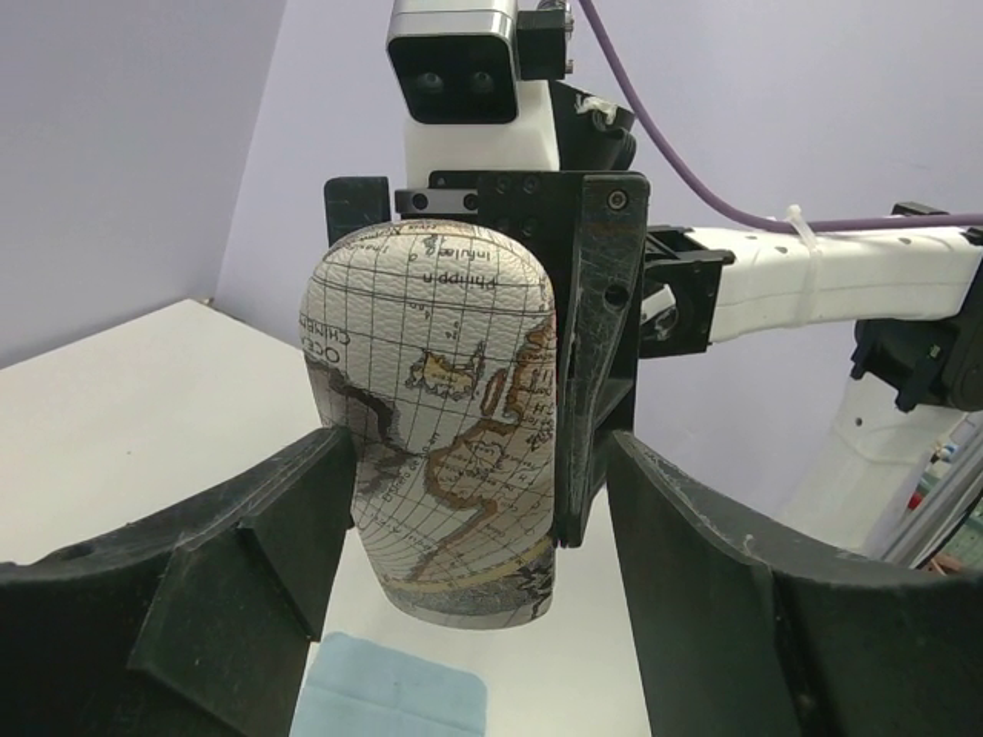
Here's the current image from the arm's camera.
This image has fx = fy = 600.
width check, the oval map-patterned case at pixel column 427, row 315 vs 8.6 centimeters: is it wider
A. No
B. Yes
A.
